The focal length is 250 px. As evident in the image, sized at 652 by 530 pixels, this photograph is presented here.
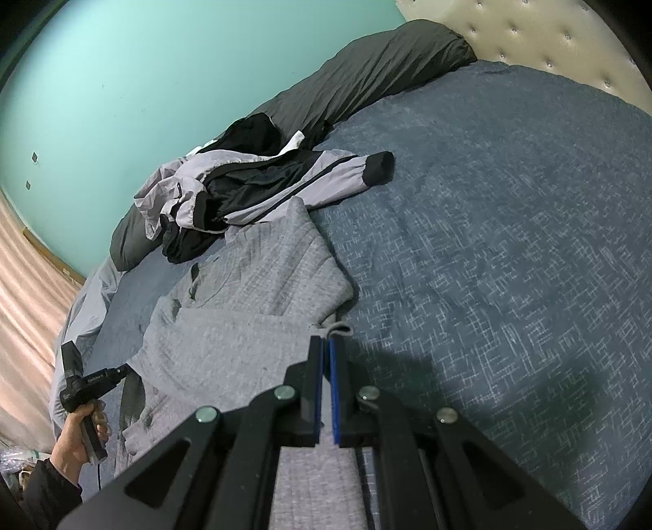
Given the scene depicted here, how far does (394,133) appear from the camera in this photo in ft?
1.493

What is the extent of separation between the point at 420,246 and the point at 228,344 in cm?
25.8

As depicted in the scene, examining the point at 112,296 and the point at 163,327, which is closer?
the point at 163,327

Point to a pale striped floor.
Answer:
(29, 285)

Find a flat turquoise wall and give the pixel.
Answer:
(142,82)

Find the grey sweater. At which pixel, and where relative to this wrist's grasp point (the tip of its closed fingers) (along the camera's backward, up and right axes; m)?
[244, 301], offset (-0.204, 0.006, -0.113)

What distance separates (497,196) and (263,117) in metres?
0.730

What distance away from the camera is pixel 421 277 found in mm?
236

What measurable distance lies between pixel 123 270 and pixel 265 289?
1.139 m

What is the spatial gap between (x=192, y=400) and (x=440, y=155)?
502 millimetres

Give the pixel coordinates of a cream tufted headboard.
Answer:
[549,32]

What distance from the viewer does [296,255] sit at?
0.312 metres

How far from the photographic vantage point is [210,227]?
0.543 m

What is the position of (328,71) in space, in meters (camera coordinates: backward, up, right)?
(-0.605, 0.674, 0.012)

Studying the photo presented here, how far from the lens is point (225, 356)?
0.933 ft

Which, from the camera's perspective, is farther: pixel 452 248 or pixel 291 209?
pixel 291 209

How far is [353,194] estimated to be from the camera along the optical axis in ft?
1.255

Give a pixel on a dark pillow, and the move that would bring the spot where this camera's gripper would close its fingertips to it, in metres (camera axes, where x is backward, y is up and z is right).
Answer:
(366, 69), offset (-0.412, 0.663, 0.124)

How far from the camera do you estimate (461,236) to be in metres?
0.235

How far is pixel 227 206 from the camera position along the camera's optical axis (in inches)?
19.60

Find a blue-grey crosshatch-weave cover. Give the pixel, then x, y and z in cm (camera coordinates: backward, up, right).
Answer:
[509, 244], at (-19.5, 3.5, 18.0)

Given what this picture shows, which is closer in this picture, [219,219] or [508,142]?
[508,142]

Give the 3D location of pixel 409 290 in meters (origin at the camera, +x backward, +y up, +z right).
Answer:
(-0.235, -0.011, 0.083)
